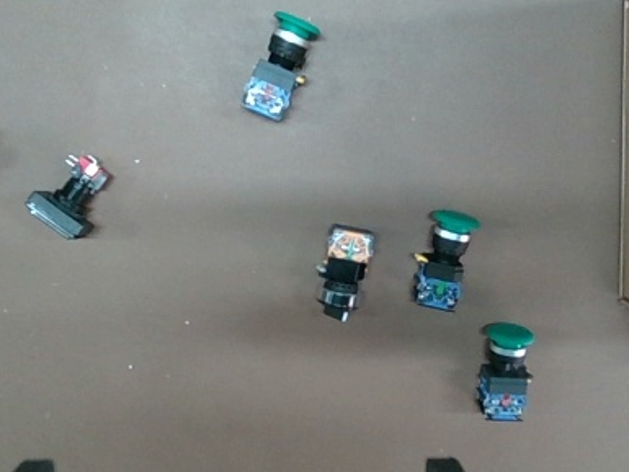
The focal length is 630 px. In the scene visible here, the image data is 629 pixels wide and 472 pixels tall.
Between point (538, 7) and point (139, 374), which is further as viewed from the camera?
point (139, 374)

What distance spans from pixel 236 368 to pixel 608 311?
0.33 m

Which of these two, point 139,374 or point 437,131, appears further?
point 139,374

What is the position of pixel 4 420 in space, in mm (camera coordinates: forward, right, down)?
(565, -288, 171)

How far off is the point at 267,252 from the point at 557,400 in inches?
11.38

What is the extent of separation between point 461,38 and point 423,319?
23.3 cm

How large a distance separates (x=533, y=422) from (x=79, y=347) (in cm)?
41.1

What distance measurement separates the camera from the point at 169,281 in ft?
1.78

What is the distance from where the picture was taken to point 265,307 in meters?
0.55

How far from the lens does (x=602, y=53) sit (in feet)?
1.68

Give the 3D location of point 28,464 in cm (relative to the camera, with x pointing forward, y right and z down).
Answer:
(14.4, -6.7, 5.4)

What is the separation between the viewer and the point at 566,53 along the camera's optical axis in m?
0.51

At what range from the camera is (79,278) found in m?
0.54

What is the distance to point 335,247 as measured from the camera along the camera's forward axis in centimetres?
51.5

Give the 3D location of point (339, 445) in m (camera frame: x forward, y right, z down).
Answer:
(0.572, 0.022, 0.190)

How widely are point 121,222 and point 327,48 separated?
0.23 meters

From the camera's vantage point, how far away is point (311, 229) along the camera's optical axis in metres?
0.54

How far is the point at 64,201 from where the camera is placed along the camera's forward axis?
0.51 meters

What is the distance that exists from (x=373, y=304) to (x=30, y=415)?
0.33 m

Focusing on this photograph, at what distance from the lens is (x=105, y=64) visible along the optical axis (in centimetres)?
51.0

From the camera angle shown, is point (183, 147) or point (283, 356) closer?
point (183, 147)
